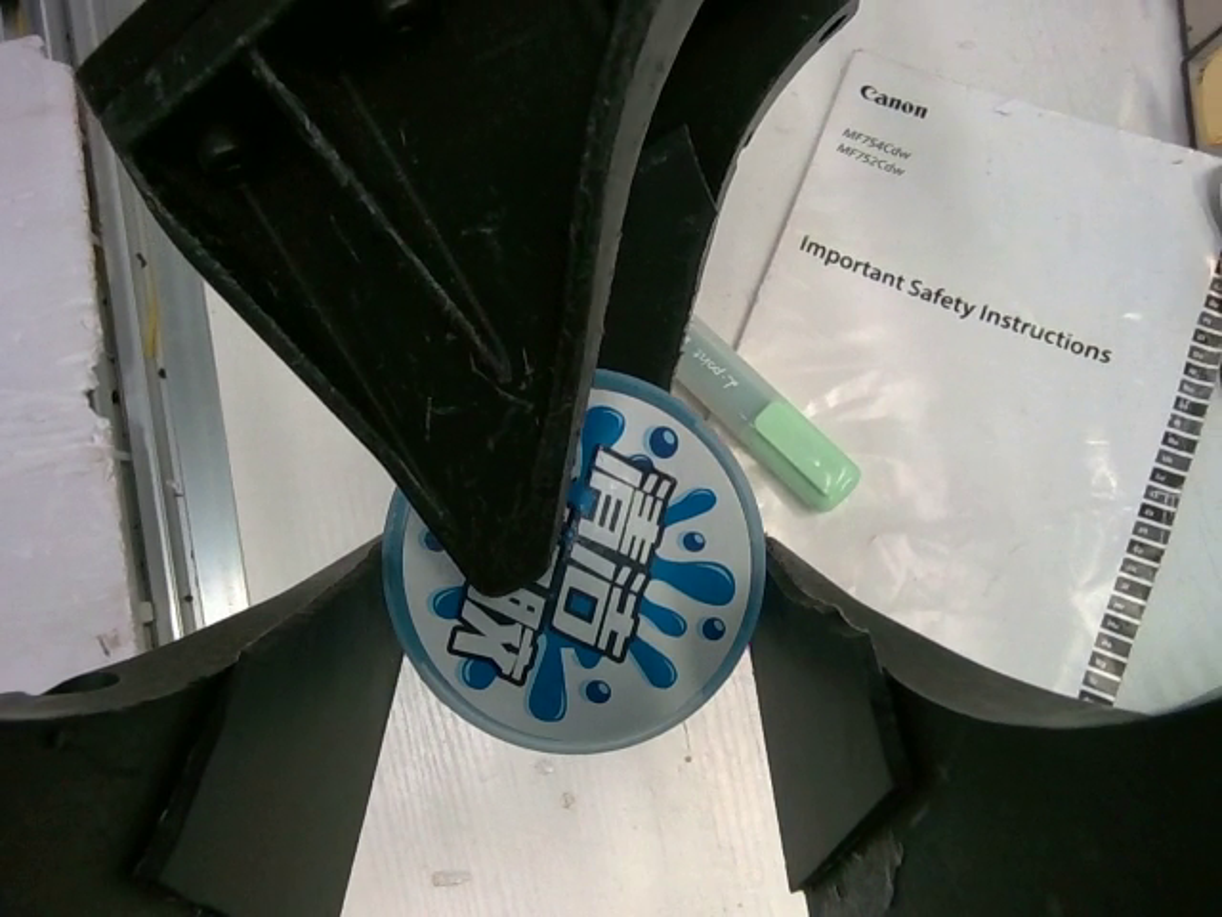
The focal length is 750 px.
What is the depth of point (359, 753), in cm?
11.7
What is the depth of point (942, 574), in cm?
29.2
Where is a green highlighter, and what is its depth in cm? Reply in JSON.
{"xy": [774, 430], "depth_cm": 28.4}
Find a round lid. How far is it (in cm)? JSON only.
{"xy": [596, 658], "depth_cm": 12.2}
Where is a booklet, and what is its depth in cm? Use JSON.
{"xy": [986, 310], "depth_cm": 30.9}
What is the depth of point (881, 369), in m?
0.306
